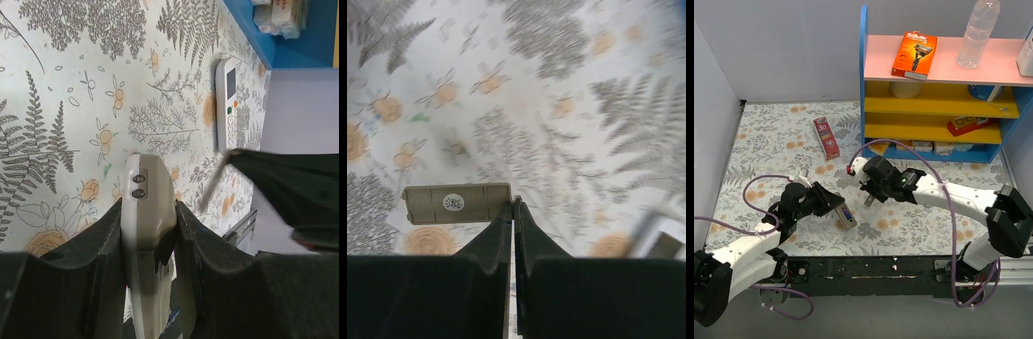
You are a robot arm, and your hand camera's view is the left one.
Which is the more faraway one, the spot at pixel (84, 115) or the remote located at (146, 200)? spot at pixel (84, 115)
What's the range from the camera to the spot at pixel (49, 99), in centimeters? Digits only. 16.7
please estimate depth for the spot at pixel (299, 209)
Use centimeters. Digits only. 21.7
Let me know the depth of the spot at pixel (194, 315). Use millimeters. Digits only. 66
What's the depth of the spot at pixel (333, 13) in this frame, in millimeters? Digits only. 565
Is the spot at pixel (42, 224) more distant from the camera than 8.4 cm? Yes.
